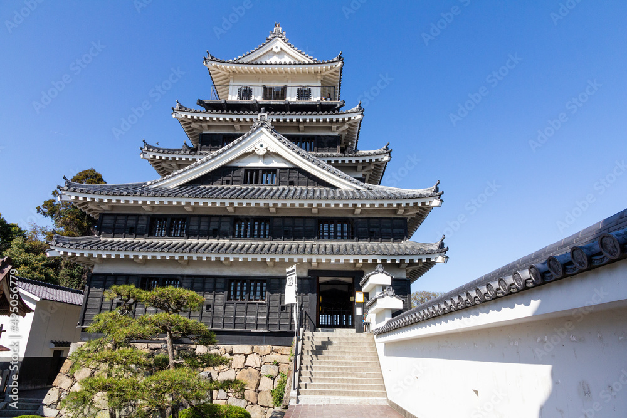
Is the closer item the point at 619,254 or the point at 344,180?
the point at 619,254

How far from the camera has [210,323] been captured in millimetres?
13578

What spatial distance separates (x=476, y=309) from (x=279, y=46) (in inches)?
849

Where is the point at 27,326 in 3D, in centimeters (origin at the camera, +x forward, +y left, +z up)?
(1545, 1219, -502)

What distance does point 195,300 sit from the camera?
9.02 m

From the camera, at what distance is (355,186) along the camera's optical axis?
15.8 meters

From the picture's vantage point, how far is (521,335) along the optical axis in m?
4.49

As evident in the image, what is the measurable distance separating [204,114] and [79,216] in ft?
72.9

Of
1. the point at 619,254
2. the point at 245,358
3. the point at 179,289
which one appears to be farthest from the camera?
the point at 245,358

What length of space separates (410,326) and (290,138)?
1438 centimetres

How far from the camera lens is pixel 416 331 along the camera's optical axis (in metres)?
7.41

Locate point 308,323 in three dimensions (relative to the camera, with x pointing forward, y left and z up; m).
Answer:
(13.68, 0.20, -4.30)

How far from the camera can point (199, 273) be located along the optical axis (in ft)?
46.6

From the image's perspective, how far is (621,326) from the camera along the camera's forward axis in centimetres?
316

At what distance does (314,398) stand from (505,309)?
758 cm

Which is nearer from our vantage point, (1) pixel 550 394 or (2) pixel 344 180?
(1) pixel 550 394

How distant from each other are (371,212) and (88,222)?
29.5 meters

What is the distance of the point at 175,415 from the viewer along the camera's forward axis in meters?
8.18

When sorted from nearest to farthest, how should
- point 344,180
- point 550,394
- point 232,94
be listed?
point 550,394 → point 344,180 → point 232,94

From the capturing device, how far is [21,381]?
14953 mm

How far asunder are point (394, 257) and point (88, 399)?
382 inches

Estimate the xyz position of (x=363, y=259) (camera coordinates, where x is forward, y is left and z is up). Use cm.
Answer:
(1343, -184, -188)

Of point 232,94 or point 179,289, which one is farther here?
point 232,94
